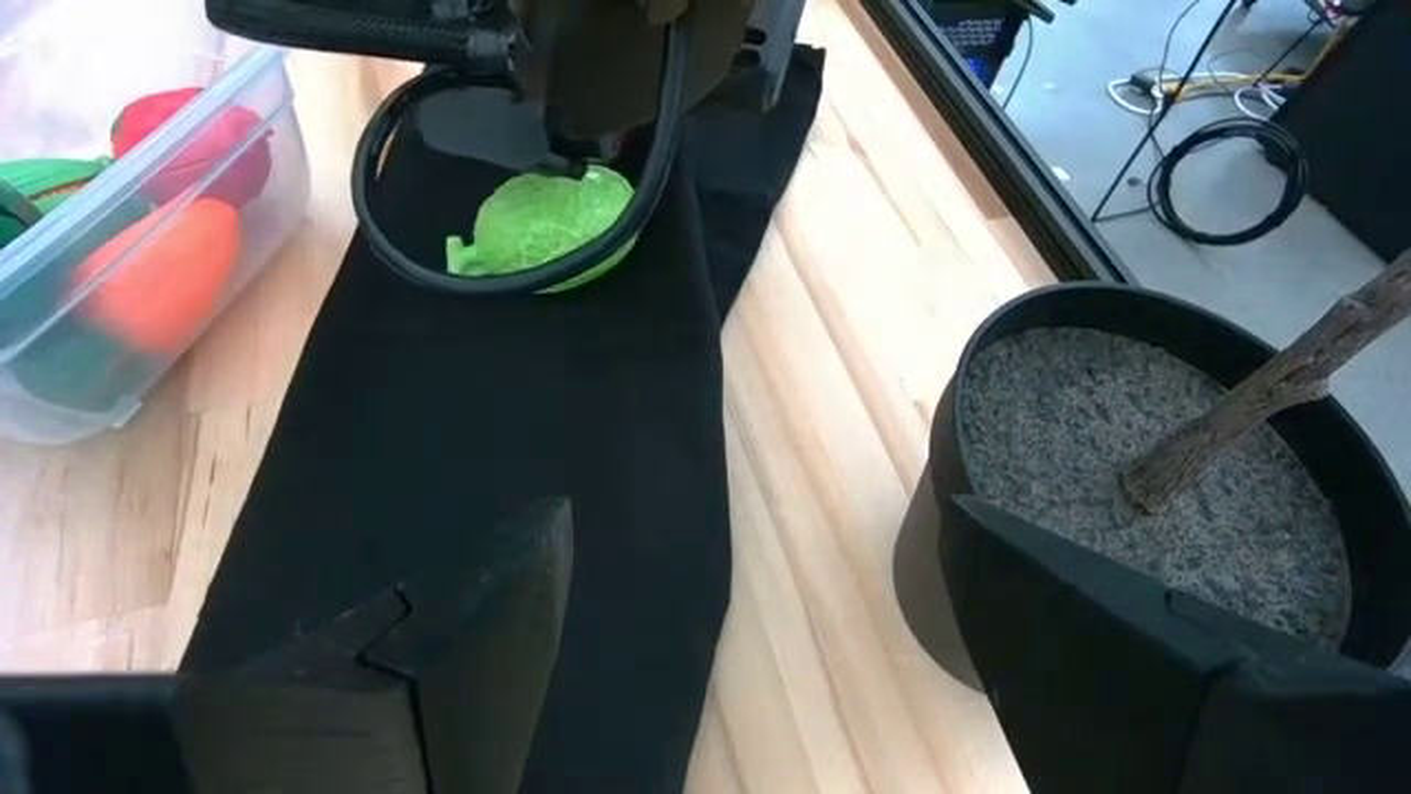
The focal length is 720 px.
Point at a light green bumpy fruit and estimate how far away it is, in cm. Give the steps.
Position in the image: (545, 212)
Opposite edges: (447, 257), (624, 177)
Size in pixels = √((624 − 447)² + (257 − 177)²) = 194 px
True size ≈ 7.9 cm
Depth = focal length × true size / size in pixels = 720 × 7.9 / 194 = 29.3 cm
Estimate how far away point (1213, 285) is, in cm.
159.5
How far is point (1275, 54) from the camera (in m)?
2.206
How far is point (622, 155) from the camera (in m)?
0.336
